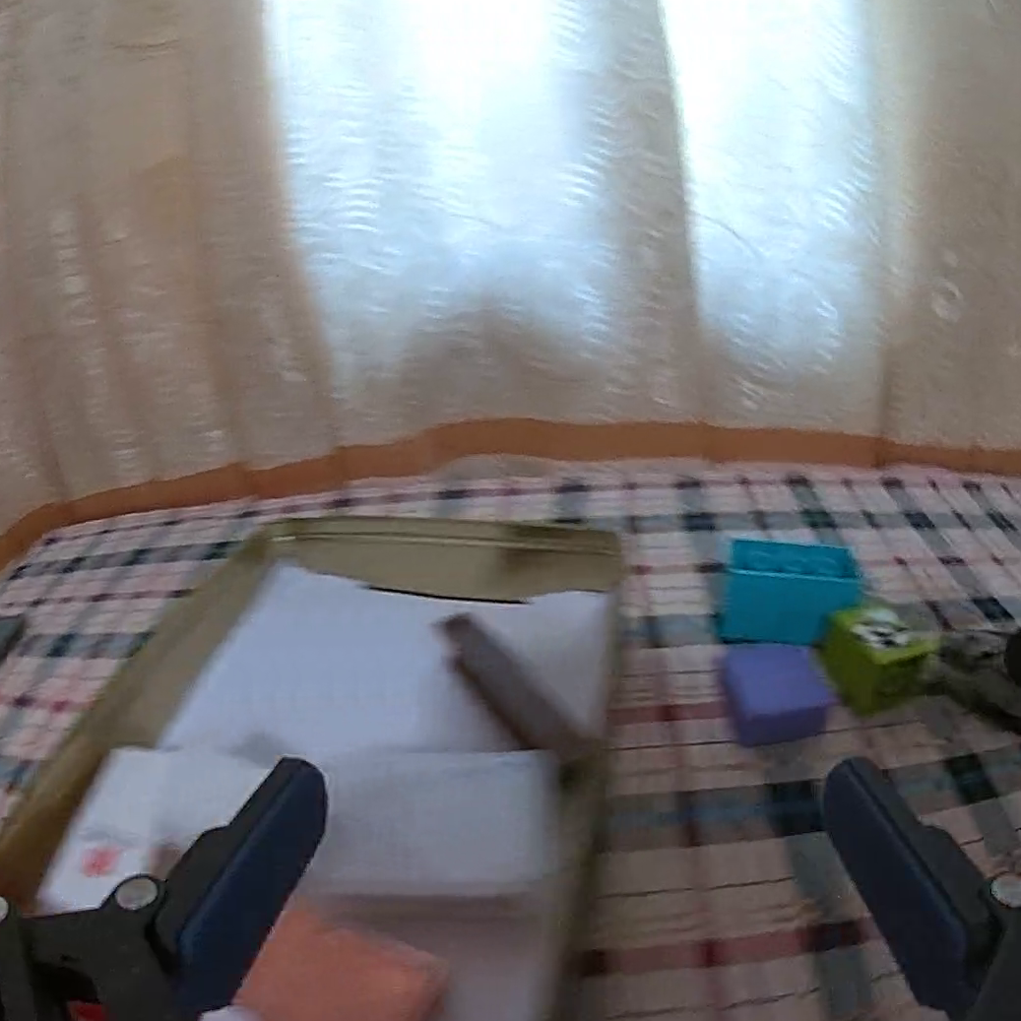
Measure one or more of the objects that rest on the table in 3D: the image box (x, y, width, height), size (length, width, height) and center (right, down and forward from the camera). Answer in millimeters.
1. purple cube: [721, 644, 113, 103]; [42, 41, 18]; [107, 75, 222] mm

